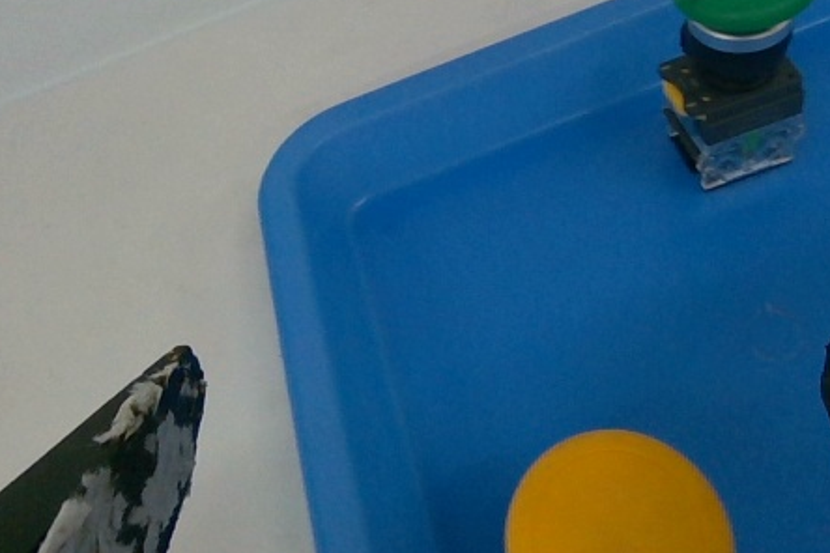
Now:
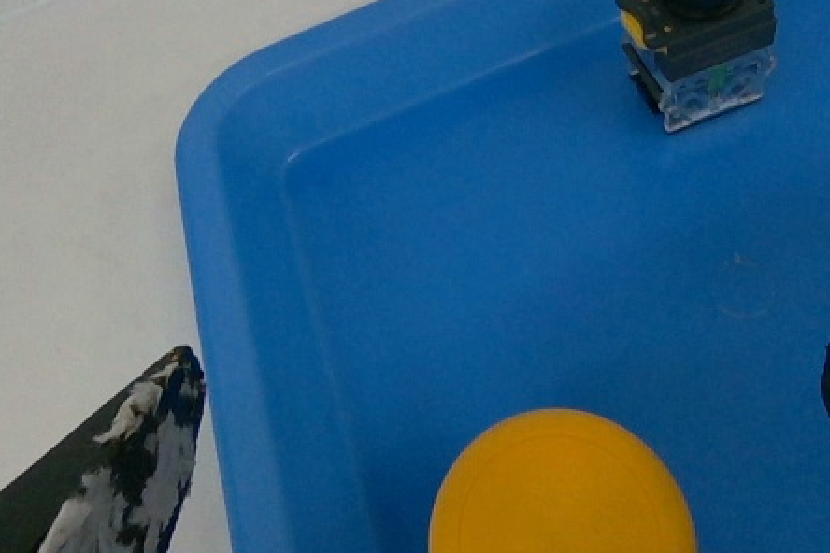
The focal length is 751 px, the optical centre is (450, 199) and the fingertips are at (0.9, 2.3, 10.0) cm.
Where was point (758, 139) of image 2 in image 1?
[787, 197]
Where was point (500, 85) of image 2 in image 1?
[549, 142]
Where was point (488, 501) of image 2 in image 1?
[557, 504]
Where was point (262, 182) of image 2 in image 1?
[333, 226]
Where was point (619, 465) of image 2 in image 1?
[667, 477]
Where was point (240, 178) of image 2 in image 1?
[315, 221]
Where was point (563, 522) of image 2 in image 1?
[621, 522]
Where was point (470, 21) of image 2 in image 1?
[522, 85]
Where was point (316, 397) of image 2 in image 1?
[385, 421]
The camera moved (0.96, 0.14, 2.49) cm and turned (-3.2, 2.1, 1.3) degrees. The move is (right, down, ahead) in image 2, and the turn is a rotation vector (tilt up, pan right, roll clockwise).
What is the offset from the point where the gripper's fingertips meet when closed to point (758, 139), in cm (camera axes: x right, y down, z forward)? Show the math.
Match in image 1: (787, 197)
Lens distortion: small
Without the rotation = (787, 197) rotated by (3.2, -2.1, -1.3) degrees = (754, 148)
Shift in y = 148 − 139 = 9 px, too small to triangulate
Depth ≈ 22.8 cm
Right of the camera = (x − centre x) × depth / focal length = (758 − 450) × 22.8 / 751 = 9.4 cm
Down from the camera = (y − centre y) × depth / focal length = (139 − 199) × 22.8 / 751 = -1.8 cm
From the fingertips = (right, down, depth) − fingertips = (9.4, -1.8, 22.8) − (0.9, 2.3, 10.0) = (8.5, -4.1, 12.8) cm
Would closing now pinch that exact spot? no
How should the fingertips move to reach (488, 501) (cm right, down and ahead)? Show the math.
Match in image 1: (557, 504)
Lens distortion: small
Without the rotation = (557, 504) rotated by (3.2, -2.1, -1.3) degrees = (533, 453)
Shift in y = 453 − 501 = -48 px
Pixels from centre = 453 − 199 = 254 px
Depth = (focal length × move down − pixels from centre × move ahead) / shift = (751 × 0.14 − 254 × 2.49) / (-48) = (105.14 − 632.46) / (-48) = -527.32 / (-48) = 11.0 cm
Right of the camera = (x − centre x) × depth / focal length = (488 − 450) × 11.0 / 751 = 0.6 cm
Down from the camera = (y − centre y) × depth / focal length = (501 − 199) × 11.0 / 751 = 4.4 cm
From the fingertips = (right, down, depth) − fingertips = (0.6, 4.4, 11.0) − (0.9, 2.3, 10.0) = (-0.3, 2.1, 1.0) cm
Would closing now pinch that exact spot? no
